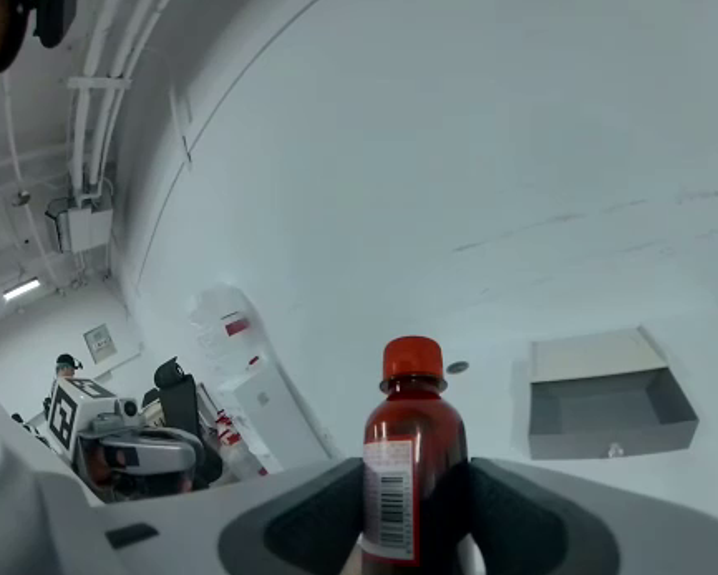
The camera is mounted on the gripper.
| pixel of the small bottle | [412, 471] |
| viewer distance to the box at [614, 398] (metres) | 0.217 |
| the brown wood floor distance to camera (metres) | No brown wood floor visible. |
